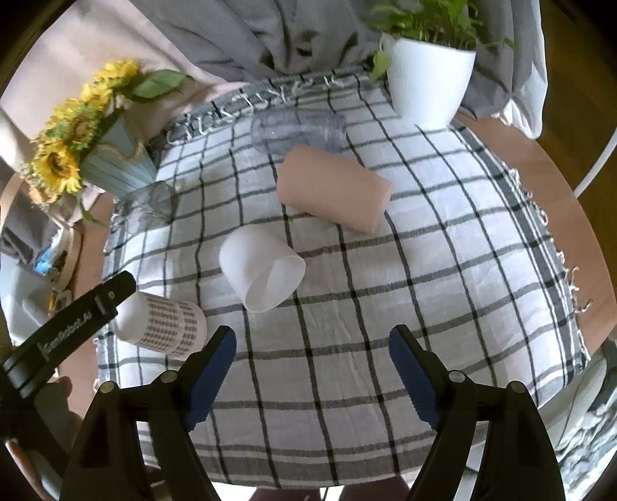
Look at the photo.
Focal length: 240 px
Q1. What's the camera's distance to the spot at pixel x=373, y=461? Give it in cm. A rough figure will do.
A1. 16 centimetres

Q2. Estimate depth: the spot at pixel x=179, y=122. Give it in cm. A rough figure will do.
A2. 37 centimetres

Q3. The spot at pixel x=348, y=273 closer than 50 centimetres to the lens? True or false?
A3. True

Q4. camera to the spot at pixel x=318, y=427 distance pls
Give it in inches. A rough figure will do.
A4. 7 inches

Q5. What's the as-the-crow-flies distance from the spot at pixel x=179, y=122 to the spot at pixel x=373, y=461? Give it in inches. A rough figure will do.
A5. 24 inches

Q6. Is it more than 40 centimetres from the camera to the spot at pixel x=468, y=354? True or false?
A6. False

